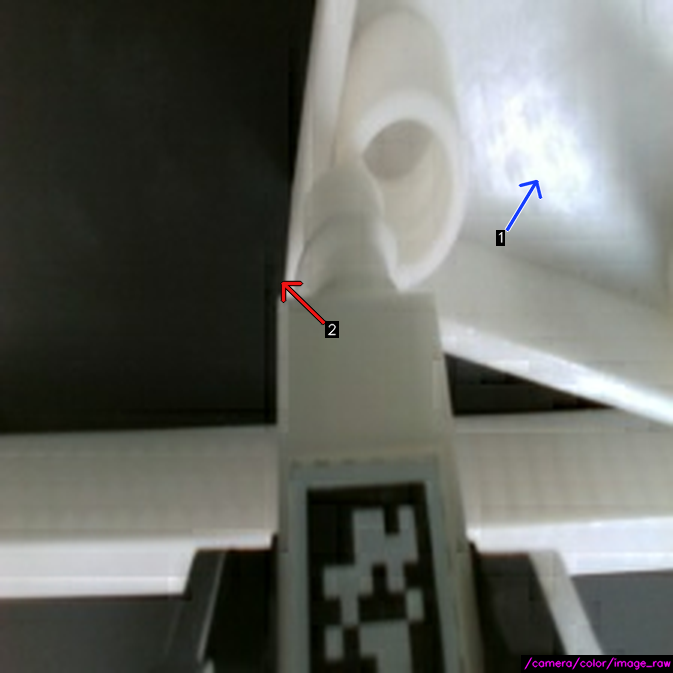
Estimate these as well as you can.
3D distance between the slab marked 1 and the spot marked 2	0.085 meters
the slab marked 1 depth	0.148 meters
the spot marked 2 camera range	0.168 meters
